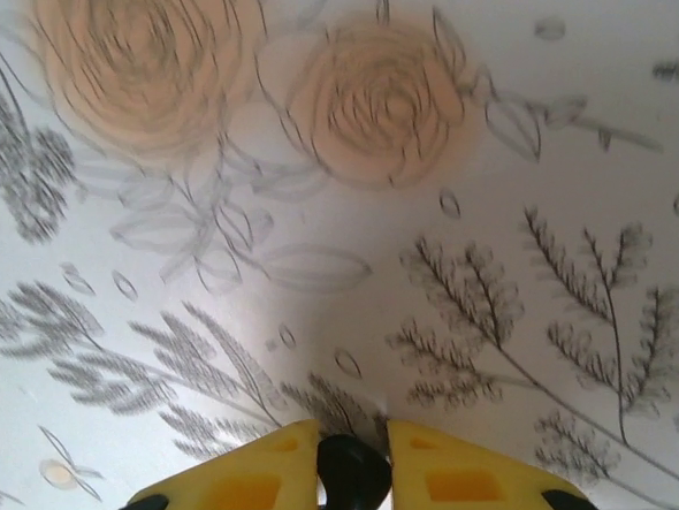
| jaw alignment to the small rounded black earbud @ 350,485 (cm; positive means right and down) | (-0.1, 0.7) |
